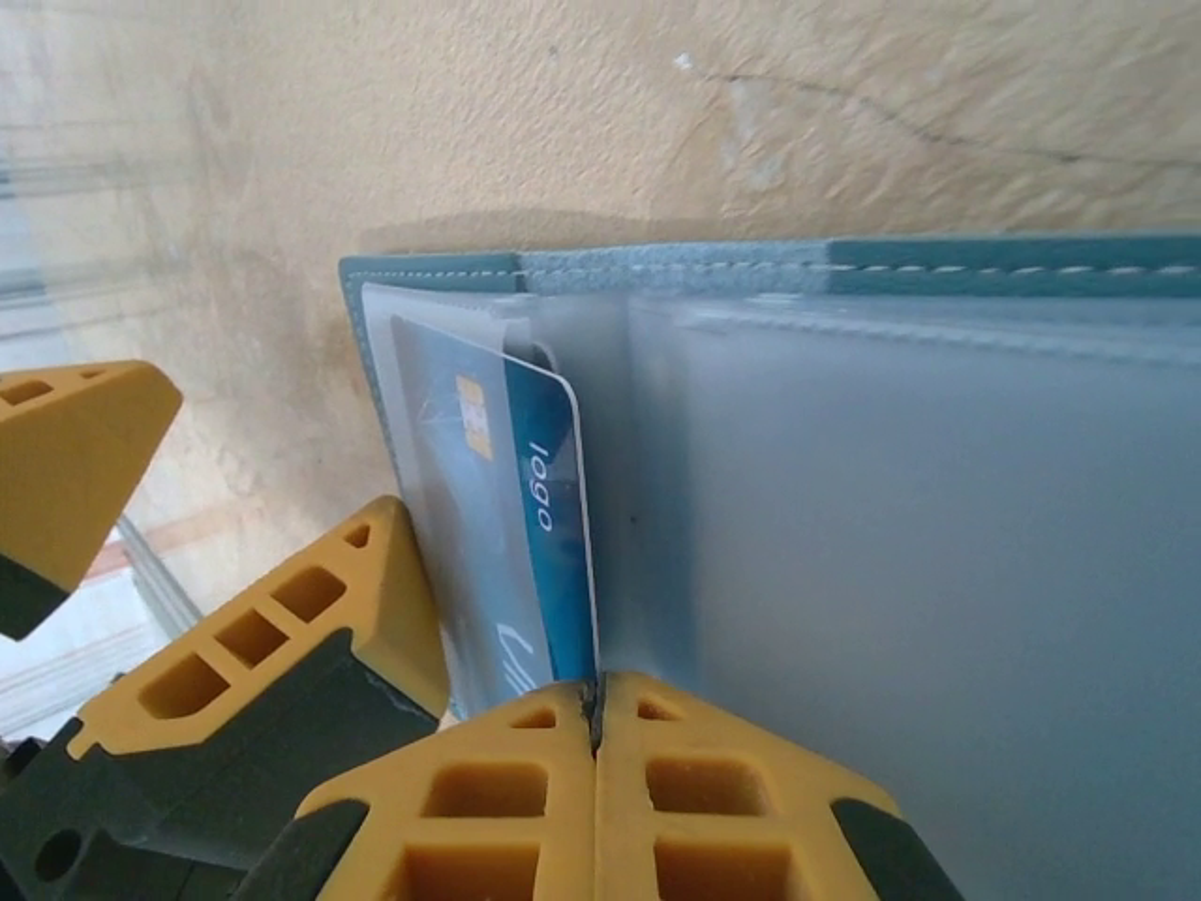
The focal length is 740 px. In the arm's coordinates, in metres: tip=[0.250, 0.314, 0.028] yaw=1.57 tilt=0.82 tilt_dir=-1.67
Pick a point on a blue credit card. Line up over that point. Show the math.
Blue credit card: pixel (494, 421)
Spot straight below the gripper: (679, 660)
Error right in the image ≈ -0.024 m
Error up in the image ≈ 0.033 m
Image right, in the arm's axes = (cos(yaw), sin(yaw)) = (cos(1.57), sin(1.57)) = (0.001, 1.000)
Image up, in the arm's axes = (-sin(yaw), cos(yaw)) = (-1.000, 0.001)
Move = error right · image right + error up · image up = -0.024 · (0.001, 1.000) + 0.033 · (-1.000, 0.001) = (-0.033, -0.024) m
New position = tip + move = (0.250, 0.314) + (-0.033, -0.024) = (0.217, 0.290) m
Length of the move = √((-0.033)² + (-0.024)²) = 0.041 m
Lined up before moving (within 0.02 m)? 0.041 ≥ 0.02, so no
